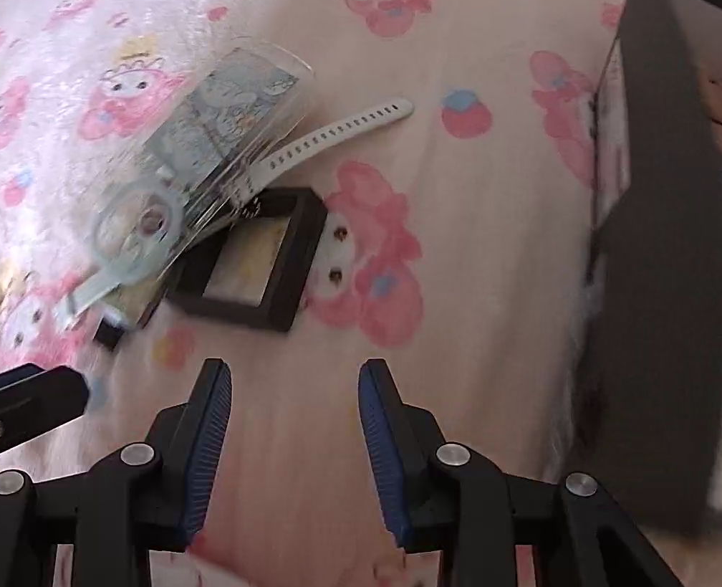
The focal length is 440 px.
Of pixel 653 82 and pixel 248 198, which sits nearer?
pixel 653 82

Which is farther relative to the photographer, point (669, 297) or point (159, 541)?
point (669, 297)

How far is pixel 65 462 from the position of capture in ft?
0.611

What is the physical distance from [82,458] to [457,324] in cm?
19.9

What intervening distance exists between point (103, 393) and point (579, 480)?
21.7cm

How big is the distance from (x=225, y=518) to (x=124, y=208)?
0.167m

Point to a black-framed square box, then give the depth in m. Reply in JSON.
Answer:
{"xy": [253, 259], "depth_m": 0.210}

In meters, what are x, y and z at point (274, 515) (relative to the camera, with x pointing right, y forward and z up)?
(-0.035, 0.176, -0.099)

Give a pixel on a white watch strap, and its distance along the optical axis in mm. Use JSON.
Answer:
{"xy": [336, 139], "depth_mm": 219}

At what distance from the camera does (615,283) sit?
0.517 ft

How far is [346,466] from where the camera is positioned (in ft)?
0.580

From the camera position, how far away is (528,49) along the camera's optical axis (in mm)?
225

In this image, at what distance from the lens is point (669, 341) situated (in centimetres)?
10.3

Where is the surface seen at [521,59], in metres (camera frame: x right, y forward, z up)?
(0.100, 0.223, 0.134)

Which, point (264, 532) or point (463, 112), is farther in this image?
point (463, 112)

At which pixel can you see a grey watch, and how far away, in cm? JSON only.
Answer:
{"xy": [134, 224], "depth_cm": 20.7}

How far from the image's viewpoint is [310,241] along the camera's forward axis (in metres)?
0.203

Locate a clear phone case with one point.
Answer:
(227, 117)

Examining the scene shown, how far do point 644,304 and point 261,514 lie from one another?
173 millimetres

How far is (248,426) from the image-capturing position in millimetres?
187

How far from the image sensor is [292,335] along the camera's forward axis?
195 millimetres

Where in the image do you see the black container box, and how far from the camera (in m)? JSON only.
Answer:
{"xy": [657, 282], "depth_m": 0.119}
